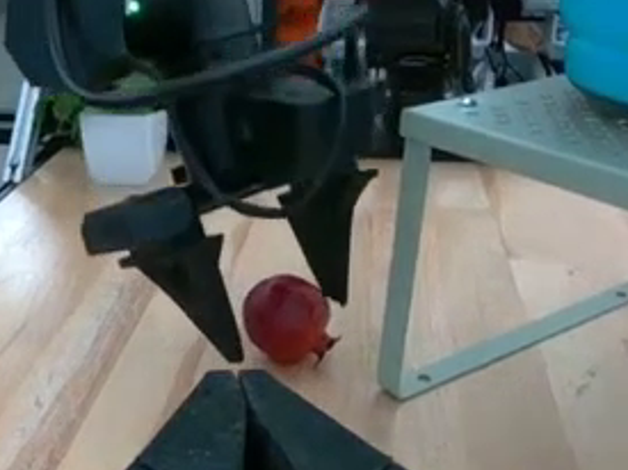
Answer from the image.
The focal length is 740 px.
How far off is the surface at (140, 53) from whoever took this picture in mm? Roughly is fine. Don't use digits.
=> Three hundred twenty-six millimetres
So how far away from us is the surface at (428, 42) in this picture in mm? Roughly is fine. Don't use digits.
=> Six hundred ninety millimetres
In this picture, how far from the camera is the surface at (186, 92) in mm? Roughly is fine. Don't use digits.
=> Three hundred thirty-seven millimetres
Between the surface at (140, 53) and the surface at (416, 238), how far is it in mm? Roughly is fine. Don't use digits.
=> One hundred fifty-one millimetres
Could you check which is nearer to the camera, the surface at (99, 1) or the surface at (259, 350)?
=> The surface at (99, 1)
